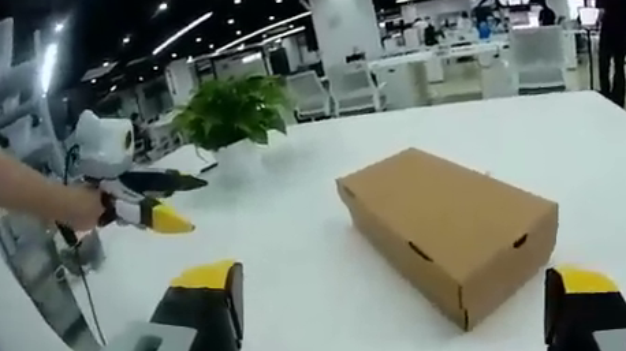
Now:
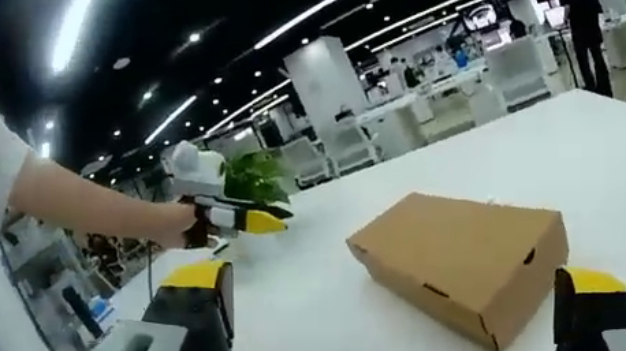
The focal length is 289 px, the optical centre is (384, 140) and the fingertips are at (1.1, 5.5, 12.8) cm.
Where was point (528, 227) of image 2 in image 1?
[523, 211]
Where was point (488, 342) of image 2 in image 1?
[459, 315]
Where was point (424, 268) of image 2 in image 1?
[411, 226]
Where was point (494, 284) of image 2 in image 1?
[479, 259]
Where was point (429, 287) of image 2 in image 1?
[414, 247]
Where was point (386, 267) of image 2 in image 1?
[372, 216]
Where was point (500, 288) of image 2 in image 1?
[485, 265]
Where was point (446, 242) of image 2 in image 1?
[438, 204]
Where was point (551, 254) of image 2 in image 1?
[541, 244]
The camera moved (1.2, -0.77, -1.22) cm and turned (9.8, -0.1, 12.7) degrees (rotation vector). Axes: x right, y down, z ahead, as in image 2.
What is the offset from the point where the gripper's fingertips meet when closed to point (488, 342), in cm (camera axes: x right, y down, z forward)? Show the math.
In image 1: (459, 315)
Lens distortion: too large to triangulate
Depth: about 22.6 cm
Right of the camera: about 10.5 cm
Down from the camera: about 20.5 cm
Offset = (right, down, depth) - fingertips = (10.5, 20.5, 22.6) - (1.1, 5.5, 12.8) = (9.4, 15.0, 9.8) cm
Is that point where the fingertips would close? no
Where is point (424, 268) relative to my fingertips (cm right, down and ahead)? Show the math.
In image 1: (411, 226)
Lens distortion: too large to triangulate
Depth: about 30.0 cm
Right of the camera: about 4.4 cm
Down from the camera: about 14.4 cm
Offset = (right, down, depth) - fingertips = (4.4, 14.4, 30.0) - (1.1, 5.5, 12.8) = (3.3, 8.9, 17.2) cm
Is that point where the fingertips would close? no
